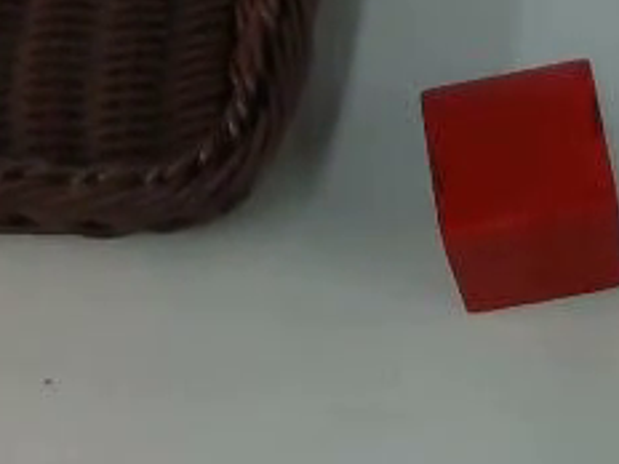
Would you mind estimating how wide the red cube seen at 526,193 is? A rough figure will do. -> 5 cm
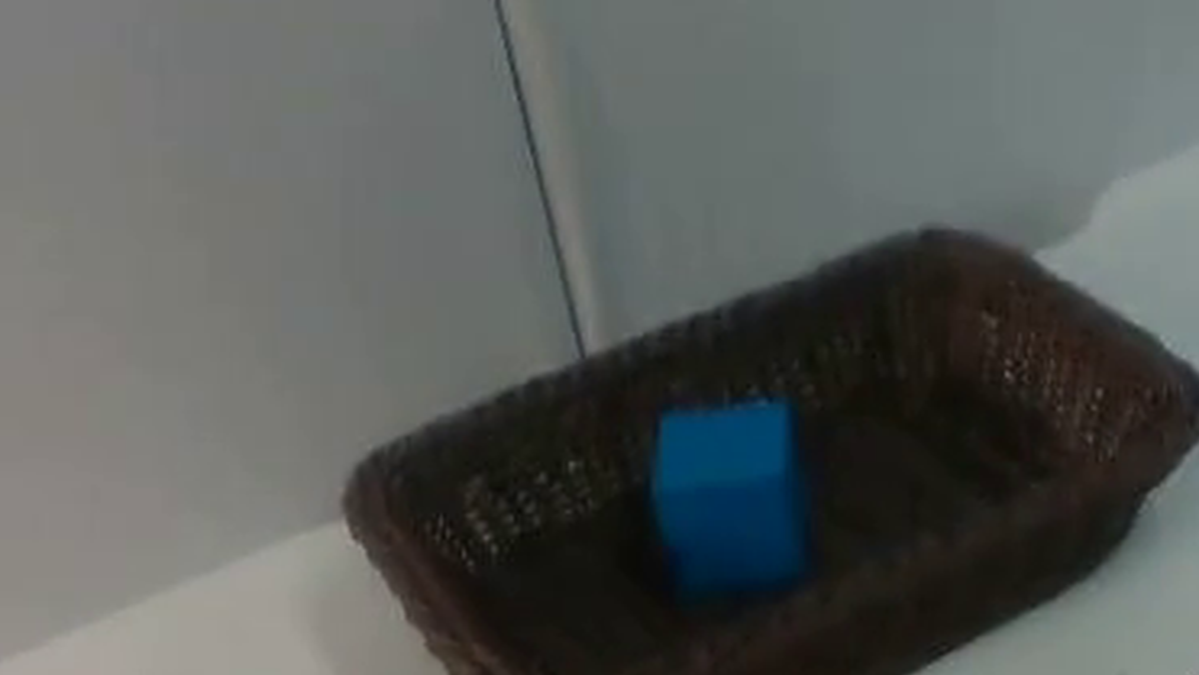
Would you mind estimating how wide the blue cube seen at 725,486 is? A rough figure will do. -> 5 cm
